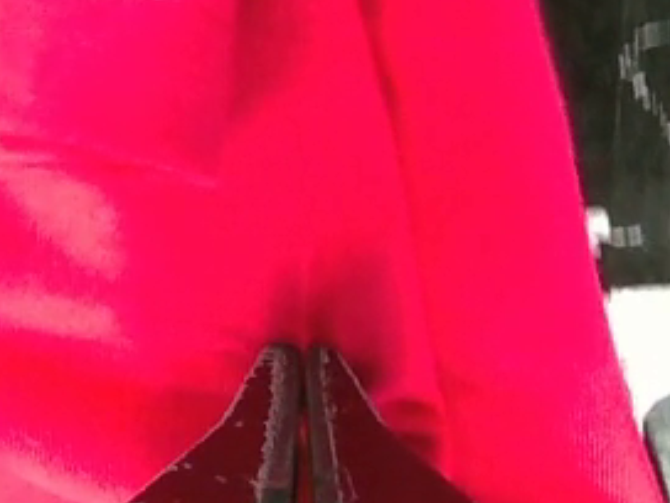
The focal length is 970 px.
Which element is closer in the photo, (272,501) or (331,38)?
(272,501)

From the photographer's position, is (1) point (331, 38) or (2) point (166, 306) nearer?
(1) point (331, 38)

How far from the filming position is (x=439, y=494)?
9.0 centimetres

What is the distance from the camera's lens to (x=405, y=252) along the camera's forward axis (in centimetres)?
13.7

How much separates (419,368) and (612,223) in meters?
0.034

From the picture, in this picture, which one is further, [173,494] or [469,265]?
[469,265]

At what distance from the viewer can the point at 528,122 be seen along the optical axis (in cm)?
12.6

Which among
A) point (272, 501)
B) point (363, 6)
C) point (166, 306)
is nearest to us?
point (272, 501)

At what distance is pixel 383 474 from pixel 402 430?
0.052m

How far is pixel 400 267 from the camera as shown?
137 mm

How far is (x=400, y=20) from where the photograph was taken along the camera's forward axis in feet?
0.409

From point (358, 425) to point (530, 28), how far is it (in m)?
0.053

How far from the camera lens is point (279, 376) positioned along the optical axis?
5.12 inches

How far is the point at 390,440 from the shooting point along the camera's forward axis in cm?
10.5

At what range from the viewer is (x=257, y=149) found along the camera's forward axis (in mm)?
136

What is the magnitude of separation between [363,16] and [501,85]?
0.066ft

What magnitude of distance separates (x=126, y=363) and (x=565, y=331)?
0.227ft

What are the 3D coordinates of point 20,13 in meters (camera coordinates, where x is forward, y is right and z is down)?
(0.131, -0.043, -0.033)

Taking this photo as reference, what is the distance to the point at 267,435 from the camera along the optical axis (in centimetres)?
10.7

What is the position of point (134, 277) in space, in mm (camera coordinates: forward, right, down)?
(148, -31, 4)

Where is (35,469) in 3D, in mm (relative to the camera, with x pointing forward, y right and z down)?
(164, -51, 37)

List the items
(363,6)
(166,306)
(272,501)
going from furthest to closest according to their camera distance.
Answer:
(166,306), (363,6), (272,501)
